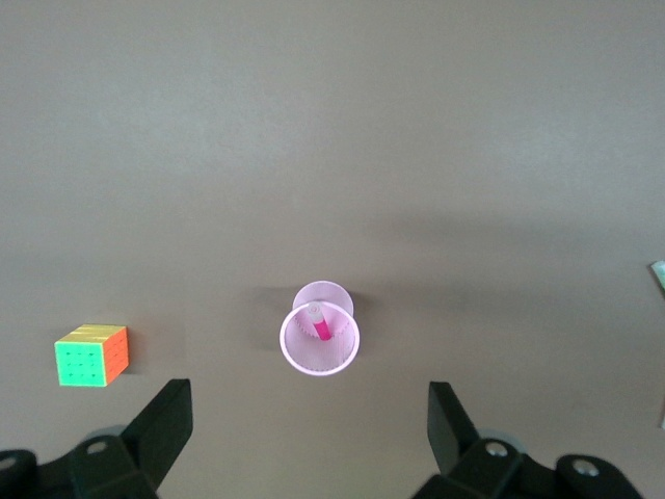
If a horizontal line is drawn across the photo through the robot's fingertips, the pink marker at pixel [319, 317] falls above it.
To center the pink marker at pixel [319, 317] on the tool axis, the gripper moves 11mm to the left and 48mm down.
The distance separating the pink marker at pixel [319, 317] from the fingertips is 346mm.
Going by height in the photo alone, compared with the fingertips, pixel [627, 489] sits lower.
